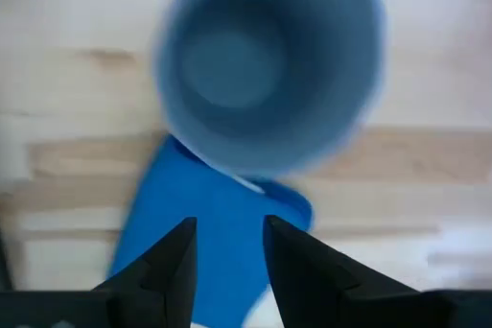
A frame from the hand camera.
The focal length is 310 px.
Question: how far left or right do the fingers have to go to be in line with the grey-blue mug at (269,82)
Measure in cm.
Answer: Right: 3.5 centimeters.

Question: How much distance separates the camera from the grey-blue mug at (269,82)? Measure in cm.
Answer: 20.8 centimeters.

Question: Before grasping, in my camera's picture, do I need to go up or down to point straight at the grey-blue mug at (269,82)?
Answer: Up.

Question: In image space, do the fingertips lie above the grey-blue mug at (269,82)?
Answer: No.

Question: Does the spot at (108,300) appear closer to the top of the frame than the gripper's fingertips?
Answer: No.

